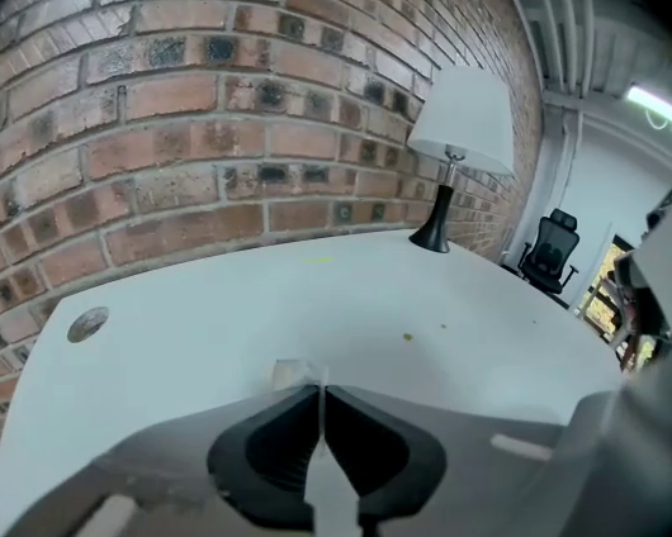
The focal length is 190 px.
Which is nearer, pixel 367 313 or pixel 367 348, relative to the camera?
pixel 367 348

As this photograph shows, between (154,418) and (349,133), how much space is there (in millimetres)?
435

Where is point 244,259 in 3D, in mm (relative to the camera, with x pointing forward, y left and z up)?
(265, 135, 16)

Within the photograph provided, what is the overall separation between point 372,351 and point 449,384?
2.78 inches

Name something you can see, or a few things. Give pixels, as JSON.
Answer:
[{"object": "brick wall", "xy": [222, 113]}, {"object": "white-shaded lamp", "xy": [458, 118]}, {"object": "black office chair", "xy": [553, 245]}]

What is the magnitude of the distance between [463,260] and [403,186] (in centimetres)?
22.1

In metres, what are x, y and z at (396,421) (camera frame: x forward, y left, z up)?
(0.058, -0.024, -0.056)

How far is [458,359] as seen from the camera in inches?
6.02

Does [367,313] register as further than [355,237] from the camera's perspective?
No

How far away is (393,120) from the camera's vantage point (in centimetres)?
34.8

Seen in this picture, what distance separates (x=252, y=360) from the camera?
0.126 metres

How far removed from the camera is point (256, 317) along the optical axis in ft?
0.546

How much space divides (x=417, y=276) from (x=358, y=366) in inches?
7.58

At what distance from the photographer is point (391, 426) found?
0.179ft

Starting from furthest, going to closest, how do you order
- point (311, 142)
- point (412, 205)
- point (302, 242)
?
point (412, 205) → point (302, 242) → point (311, 142)

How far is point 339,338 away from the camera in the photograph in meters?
0.159

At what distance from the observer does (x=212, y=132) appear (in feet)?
0.635

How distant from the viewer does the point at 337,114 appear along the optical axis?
0.281 meters
